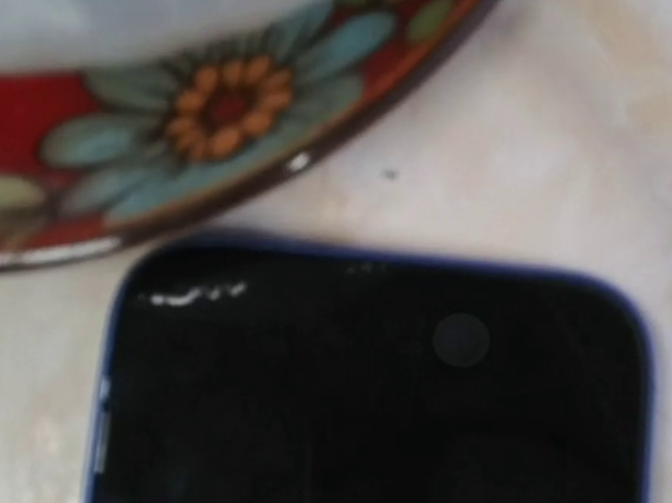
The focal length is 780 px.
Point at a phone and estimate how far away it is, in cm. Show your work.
Location: (369, 464)
Edges: (89, 460), (647, 483)
Apparent span = √((647 - 89)² + (483 - 460)²) = 558 px
Physical span ≈ 7.5 cm
Distance from the camera = focal length × physical span / apparent span = 780 × 7.5 / 558 = 10.5 cm
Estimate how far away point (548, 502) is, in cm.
9.8
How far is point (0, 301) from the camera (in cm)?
10.6
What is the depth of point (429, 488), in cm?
9.9
